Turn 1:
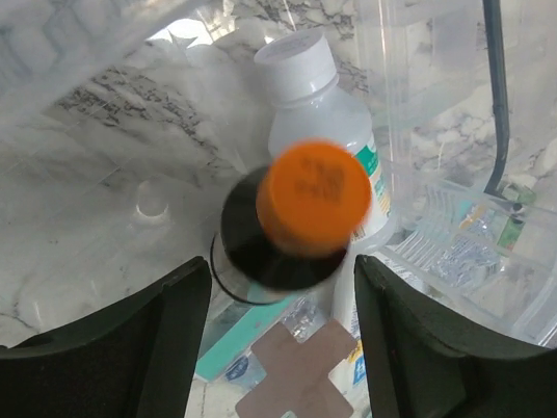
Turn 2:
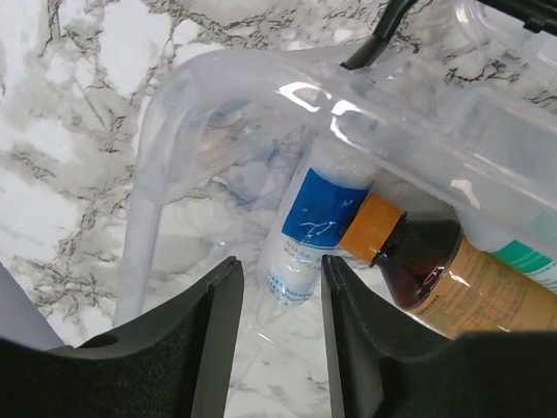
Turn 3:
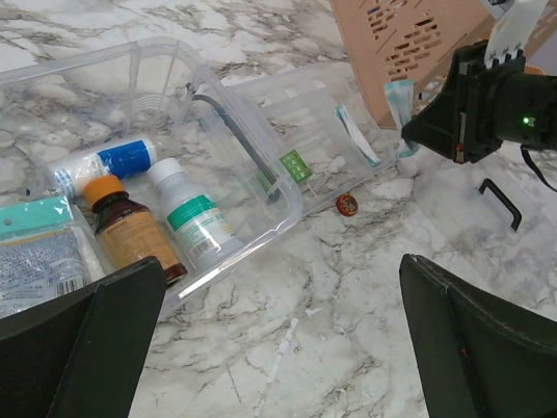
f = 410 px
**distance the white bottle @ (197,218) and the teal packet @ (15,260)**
About 12.4 centimeters.

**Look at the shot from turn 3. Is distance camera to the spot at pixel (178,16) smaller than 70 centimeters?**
Yes.

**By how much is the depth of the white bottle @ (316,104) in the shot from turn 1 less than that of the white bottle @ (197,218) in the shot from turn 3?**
17.4 centimeters.

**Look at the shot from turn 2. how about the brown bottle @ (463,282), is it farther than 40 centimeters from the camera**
No.

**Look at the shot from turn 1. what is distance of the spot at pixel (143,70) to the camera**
About 15.5 centimeters.

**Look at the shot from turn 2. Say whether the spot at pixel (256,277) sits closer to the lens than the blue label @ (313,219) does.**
No.

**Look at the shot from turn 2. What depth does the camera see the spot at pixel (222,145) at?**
About 22.5 centimeters.

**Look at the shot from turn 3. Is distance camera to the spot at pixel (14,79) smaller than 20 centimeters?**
No.

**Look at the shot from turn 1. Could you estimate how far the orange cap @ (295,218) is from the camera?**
About 9.4 centimeters.

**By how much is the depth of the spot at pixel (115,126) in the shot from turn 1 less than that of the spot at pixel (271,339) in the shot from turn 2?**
11.7 centimeters.

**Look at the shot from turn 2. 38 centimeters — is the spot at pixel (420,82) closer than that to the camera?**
Yes.

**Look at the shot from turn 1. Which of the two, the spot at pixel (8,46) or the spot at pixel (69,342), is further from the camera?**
The spot at pixel (8,46).

